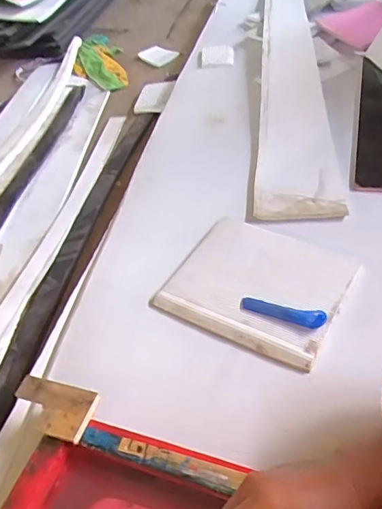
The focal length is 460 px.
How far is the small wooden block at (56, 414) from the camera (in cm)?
61.1
